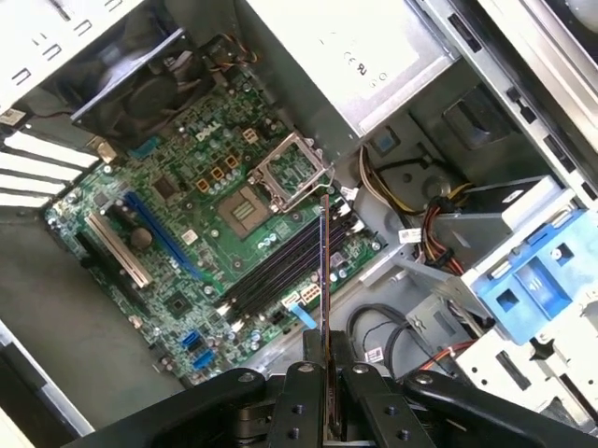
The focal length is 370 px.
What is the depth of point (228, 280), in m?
0.367
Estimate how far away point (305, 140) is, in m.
0.342
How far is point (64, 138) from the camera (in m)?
0.292
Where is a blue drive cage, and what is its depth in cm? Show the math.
Pixel: (553, 268)
Edge pixels: (524, 243), (573, 301)
Apparent span = √((573 - 524)² + (301 - 243)²) = 76 px
Physical span ≈ 4.4 cm
Depth = focal length · physical span / apparent span = 370 · 4.4 / 76 = 21.4 cm
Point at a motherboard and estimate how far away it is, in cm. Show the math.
Pixel: (196, 231)
Edge pixels: (121, 309), (321, 157)
Apparent span = √((321 - 121)² + (309 - 157)²) = 251 px
Physical span ≈ 24.7 cm
Depth = focal length · physical span / apparent span = 370 · 24.7 / 251 = 36.4 cm
